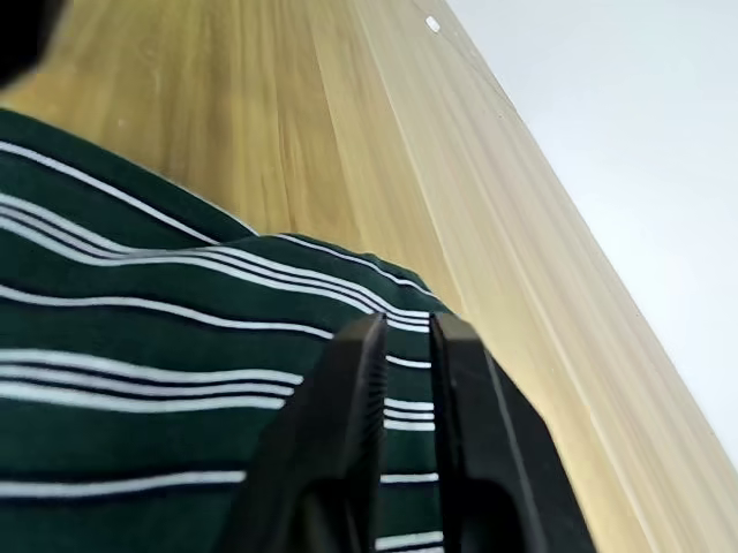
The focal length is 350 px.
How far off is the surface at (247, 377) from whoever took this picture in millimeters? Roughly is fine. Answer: The depth of the surface at (247, 377) is 124 mm.
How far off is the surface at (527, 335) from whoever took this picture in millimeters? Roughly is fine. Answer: The depth of the surface at (527, 335) is 303 mm.
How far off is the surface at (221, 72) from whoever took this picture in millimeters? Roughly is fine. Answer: The depth of the surface at (221, 72) is 215 mm.
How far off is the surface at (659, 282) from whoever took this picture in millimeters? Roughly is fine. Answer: The depth of the surface at (659, 282) is 517 mm.
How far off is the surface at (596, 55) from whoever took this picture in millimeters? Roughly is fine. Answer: The depth of the surface at (596, 55) is 530 mm.
